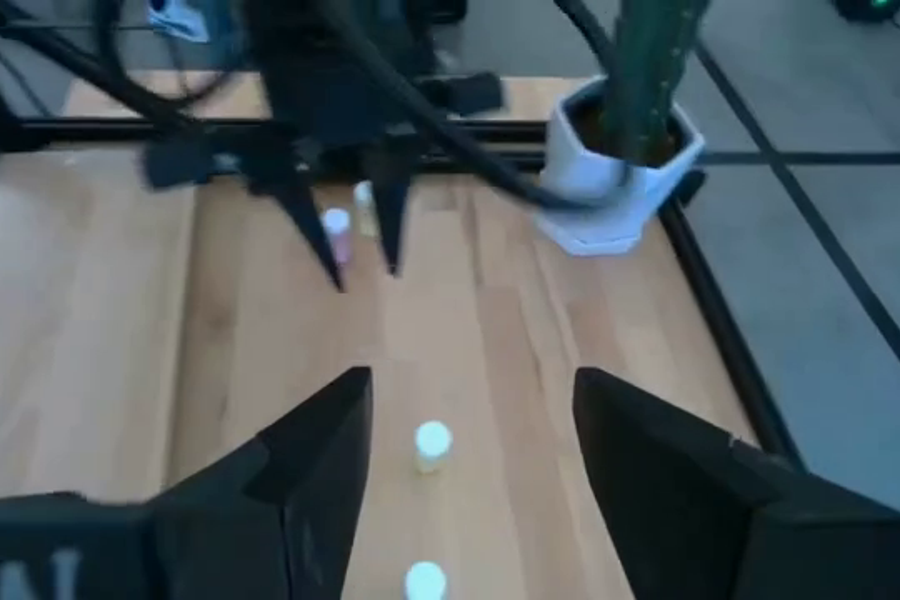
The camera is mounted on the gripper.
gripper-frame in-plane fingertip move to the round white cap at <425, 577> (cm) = 0.5 left; 24.3 down
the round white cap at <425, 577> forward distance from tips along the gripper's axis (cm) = 17.0
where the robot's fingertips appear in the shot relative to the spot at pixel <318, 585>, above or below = above
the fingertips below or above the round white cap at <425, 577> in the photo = above
